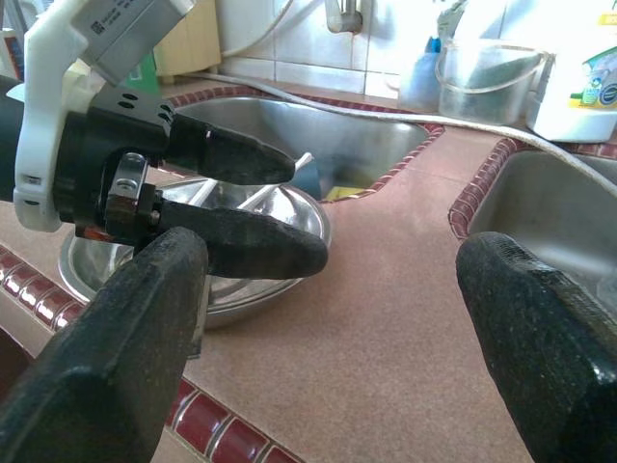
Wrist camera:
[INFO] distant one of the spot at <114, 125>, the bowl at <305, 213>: The bowl at <305, 213>
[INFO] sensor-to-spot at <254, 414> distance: 6 in
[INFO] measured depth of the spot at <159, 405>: 3 in
